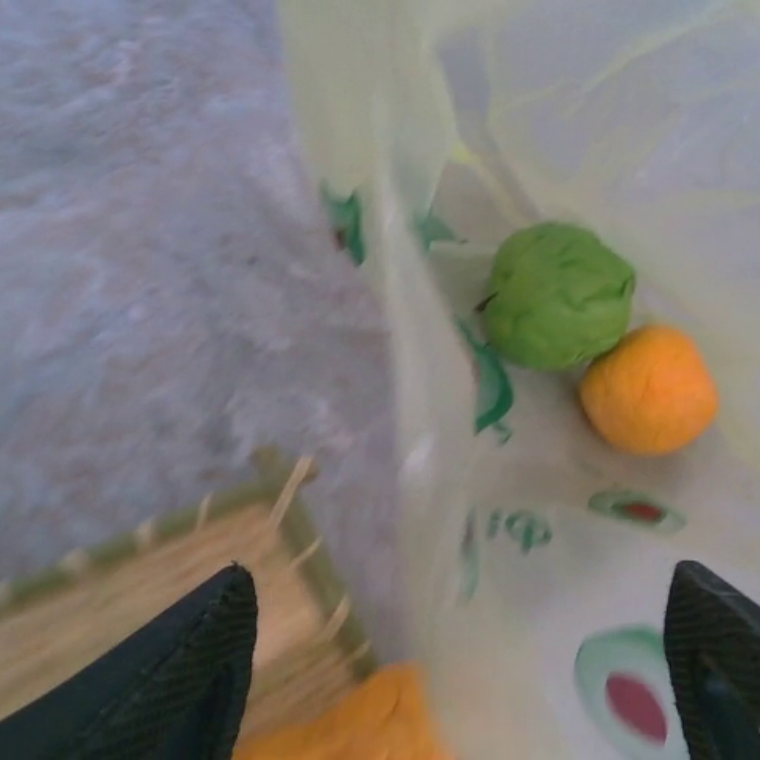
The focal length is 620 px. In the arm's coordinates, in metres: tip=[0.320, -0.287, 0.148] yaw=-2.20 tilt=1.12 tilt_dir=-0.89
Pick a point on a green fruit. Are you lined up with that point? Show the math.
Green fruit: pixel (561, 288)
Spot straight below the gripper: (263, 688)
Error right in the picture ~ 0.096 m
Error up in the picture ~ 0.161 m
Picture right, in the arm's axes = (cos(yaw), sin(yaw)) = (cos(-2.20), sin(-2.20)) = (-0.589, -0.808)
Picture up, in the arm's axes = (-sin(yaw), cos(yaw)) = (0.808, -0.589)
Move = error right * picture right + error up * picture up = 0.096 * (-0.589, -0.808) + 0.161 * (0.808, -0.589) = (0.074, -0.172) m
Target = tip + move = (0.320, -0.287) + (0.074, -0.172) = (0.394, -0.459) m
Length of the move = sqrt(0.074**2 + (-0.172)**2) = 0.187 m
Lined up (within 0.02 m)? 0.187 >= 0.02, so no
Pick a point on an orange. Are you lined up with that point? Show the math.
Orange: pixel (649, 395)
Spot straight below the gripper: (263, 688)
Error right in the picture ~ 0.150 m
Error up in the picture ~ 0.127 m
Picture right, in the arm's axes = (cos(yaw), sin(yaw)) = (cos(-2.20), sin(-2.20)) = (-0.589, -0.808)
Picture up, in the arm's axes = (-sin(yaw), cos(yaw)) = (0.808, -0.589)
Move = error right * picture right + error up * picture up = 0.150 * (-0.589, -0.808) + 0.127 * (0.808, -0.589) = (0.014, -0.196) m
Target = tip + move = (0.320, -0.287) + (0.014, -0.196) = (0.334, -0.483) m
Length of the move = sqrt(0.014**2 + (-0.196)**2) = 0.196 m
Lined up (within 0.02 m)? 0.196 >= 0.02, so no
